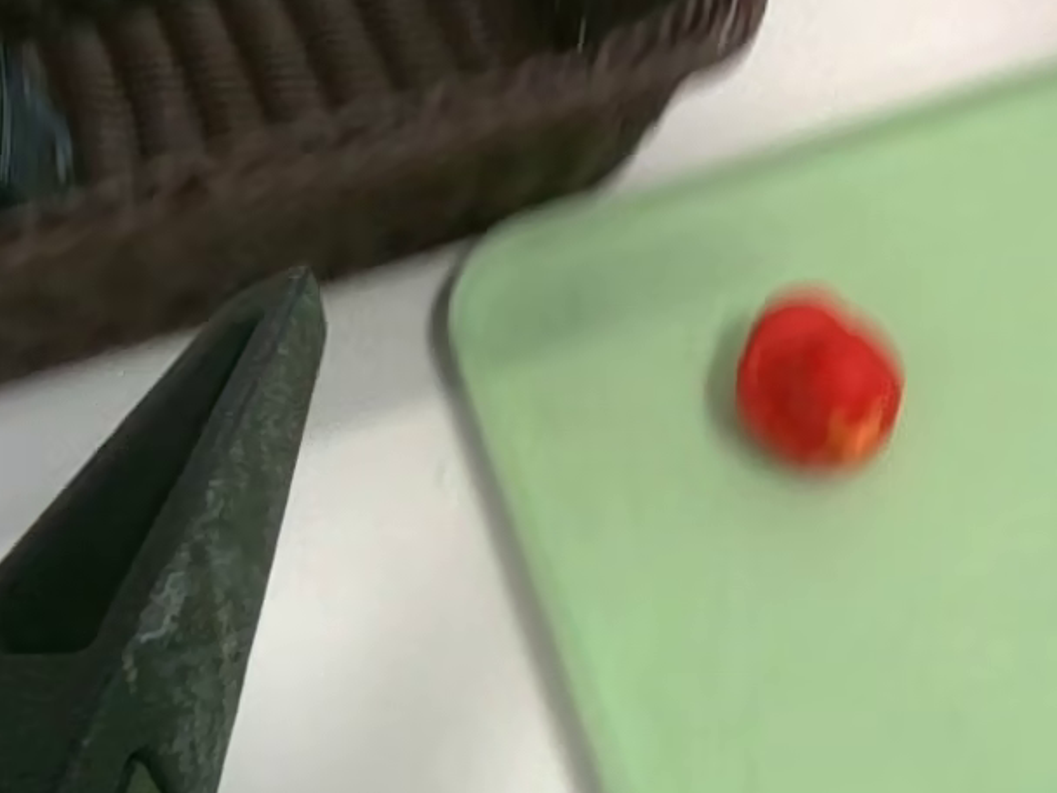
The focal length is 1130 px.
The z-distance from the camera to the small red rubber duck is 30cm.
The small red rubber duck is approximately 5cm in width.
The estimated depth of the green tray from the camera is 29cm.
